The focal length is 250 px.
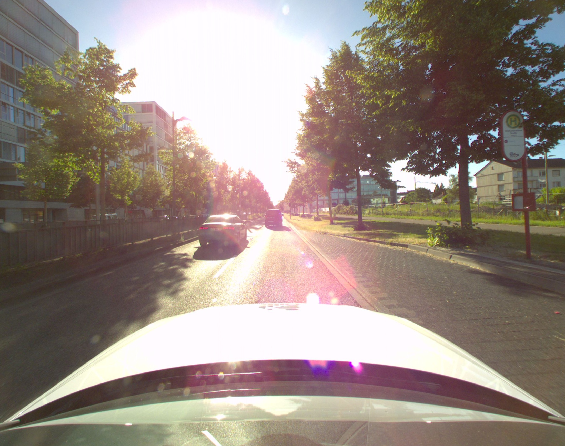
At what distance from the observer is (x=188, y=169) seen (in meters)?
16.2

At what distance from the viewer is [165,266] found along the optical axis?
726 centimetres

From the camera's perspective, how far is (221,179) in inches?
1043

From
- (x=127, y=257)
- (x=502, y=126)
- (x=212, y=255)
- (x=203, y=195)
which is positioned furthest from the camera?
(x=203, y=195)

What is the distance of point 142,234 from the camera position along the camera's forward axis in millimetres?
9562

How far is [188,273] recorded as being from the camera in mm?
6395

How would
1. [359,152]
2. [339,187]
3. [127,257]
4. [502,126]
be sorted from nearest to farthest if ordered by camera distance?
[502,126], [127,257], [359,152], [339,187]

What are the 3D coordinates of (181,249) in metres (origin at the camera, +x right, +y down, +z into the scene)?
(-4.30, 1.11, 10.52)

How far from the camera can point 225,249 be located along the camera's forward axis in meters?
10.5

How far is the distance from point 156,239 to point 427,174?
11.3m

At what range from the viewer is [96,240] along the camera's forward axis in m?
7.06

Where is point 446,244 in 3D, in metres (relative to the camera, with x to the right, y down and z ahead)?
(5.08, 0.63, 7.91)

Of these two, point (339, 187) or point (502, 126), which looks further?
point (339, 187)

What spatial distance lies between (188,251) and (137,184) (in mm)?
22399

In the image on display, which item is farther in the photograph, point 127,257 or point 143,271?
point 127,257

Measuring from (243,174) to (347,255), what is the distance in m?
41.2

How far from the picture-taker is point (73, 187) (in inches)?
759

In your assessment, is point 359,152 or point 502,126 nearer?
point 502,126

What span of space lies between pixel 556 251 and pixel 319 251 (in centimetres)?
636

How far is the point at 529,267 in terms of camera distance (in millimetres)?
5238

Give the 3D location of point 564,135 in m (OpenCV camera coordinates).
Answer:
(6.53, -2.01, 5.85)

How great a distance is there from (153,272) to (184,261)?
5.06 feet

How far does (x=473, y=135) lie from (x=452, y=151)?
1.53 m
